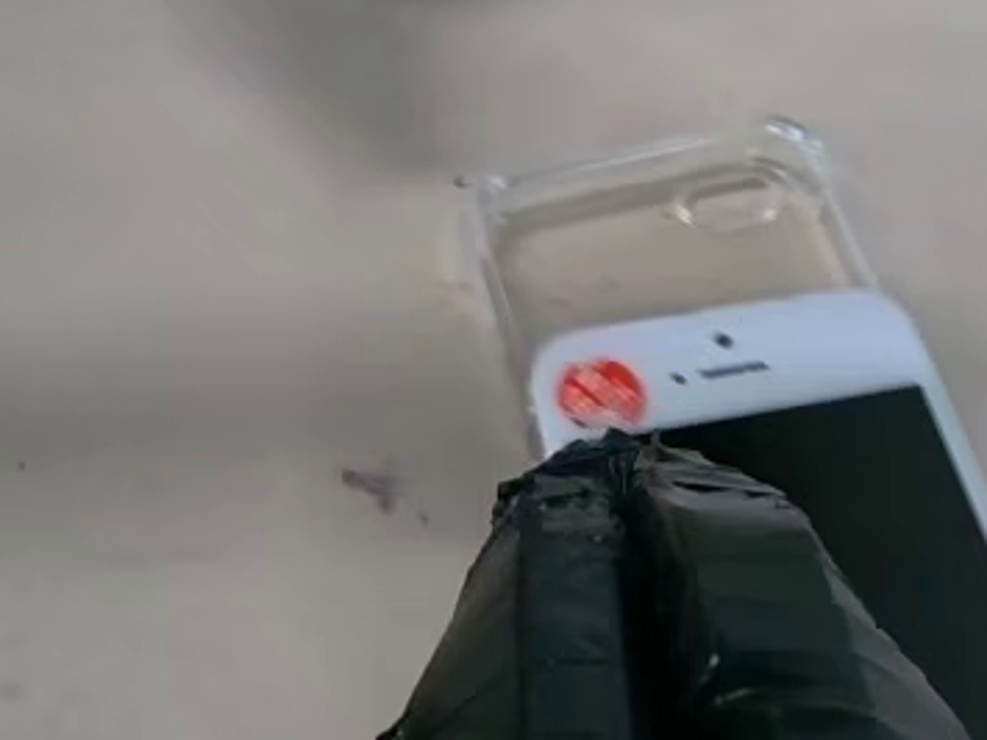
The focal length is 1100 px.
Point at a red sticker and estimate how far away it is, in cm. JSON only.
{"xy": [596, 390], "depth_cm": 14.6}
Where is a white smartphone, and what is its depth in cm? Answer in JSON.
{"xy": [813, 393], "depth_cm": 14.8}
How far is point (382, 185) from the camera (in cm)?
16.9
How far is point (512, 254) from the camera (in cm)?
16.4
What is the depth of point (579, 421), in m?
0.145
